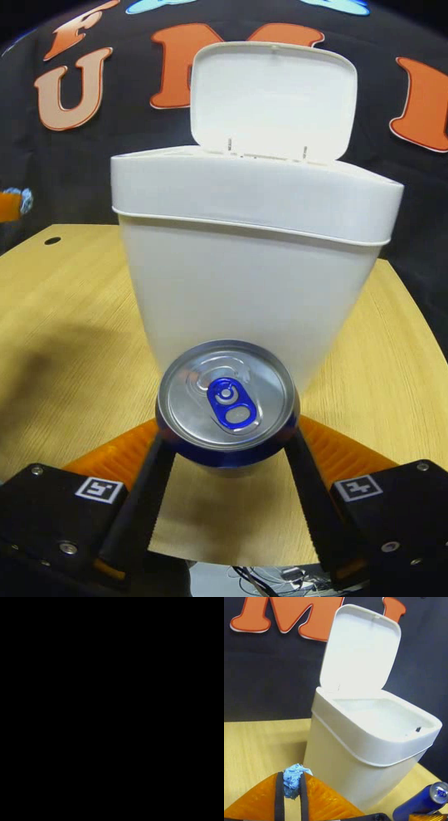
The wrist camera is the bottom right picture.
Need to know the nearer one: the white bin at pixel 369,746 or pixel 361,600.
The white bin at pixel 369,746.
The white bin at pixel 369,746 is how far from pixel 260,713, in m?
About 0.511 m.
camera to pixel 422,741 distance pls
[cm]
About 25.2 cm.
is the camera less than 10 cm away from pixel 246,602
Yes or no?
No.
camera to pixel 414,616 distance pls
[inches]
About 24.7 in.
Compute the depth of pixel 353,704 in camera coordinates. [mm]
About 377 mm.
